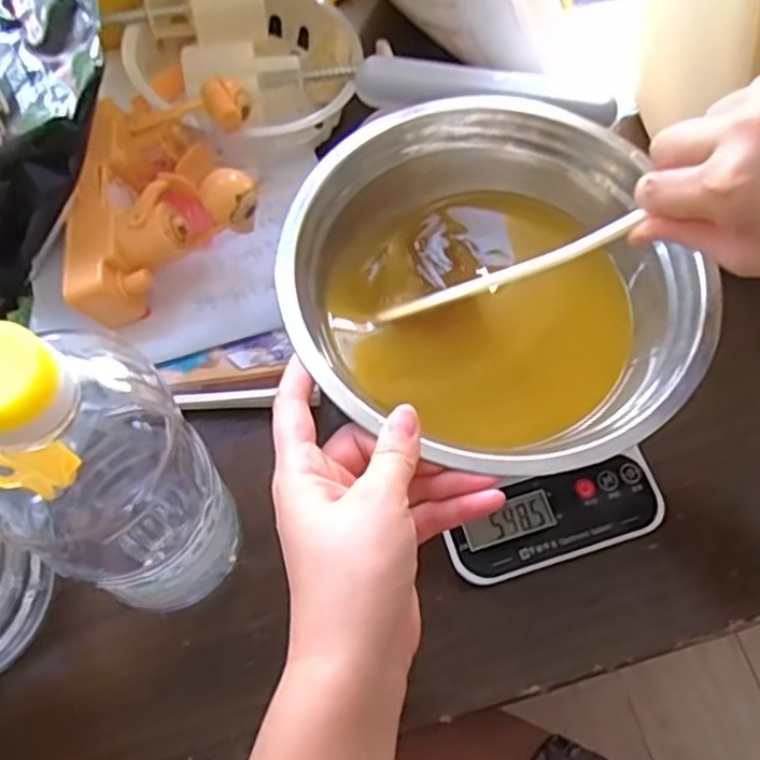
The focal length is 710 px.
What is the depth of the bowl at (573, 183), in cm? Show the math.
Edge pixels: (273, 279), (721, 279)
Physical size ~ 26.7 cm
Apparent size = 721 - 273 = 448 px
Distance = focal length * physical size / apparent size = 710 * 26.7 / 448 = 42.3 cm
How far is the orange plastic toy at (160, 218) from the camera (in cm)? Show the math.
Edge pixels: (137, 97), (137, 321)
Physical size ~ 14.5 cm
Apparent size = 321 - 97 = 224 px
Distance = focal length * physical size / apparent size = 710 * 14.5 / 224 = 46.0 cm
